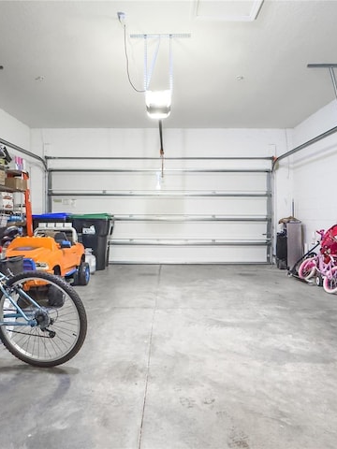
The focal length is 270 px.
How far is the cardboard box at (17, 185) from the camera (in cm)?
439.8
